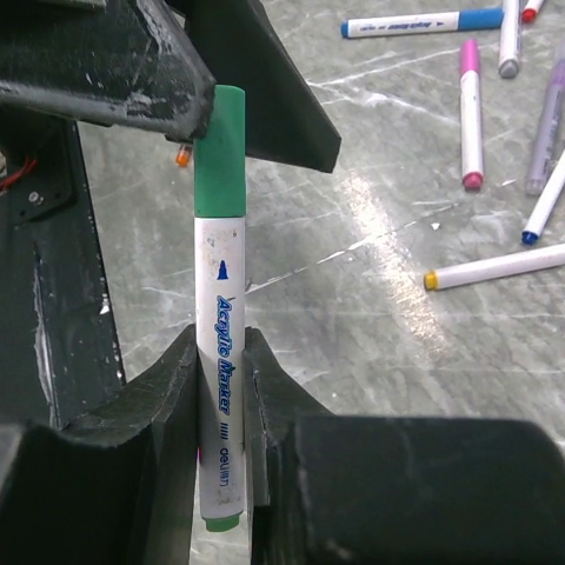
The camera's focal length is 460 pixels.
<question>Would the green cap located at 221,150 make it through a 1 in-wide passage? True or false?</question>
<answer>True</answer>
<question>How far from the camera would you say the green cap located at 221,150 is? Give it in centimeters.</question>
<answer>10.7</answer>
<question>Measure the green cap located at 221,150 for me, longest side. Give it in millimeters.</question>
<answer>29</answer>
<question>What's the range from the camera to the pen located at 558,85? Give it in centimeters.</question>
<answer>31.5</answer>
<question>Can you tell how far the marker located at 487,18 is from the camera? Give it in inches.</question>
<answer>13.8</answer>
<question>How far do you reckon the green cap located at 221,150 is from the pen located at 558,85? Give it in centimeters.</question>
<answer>32.2</answer>
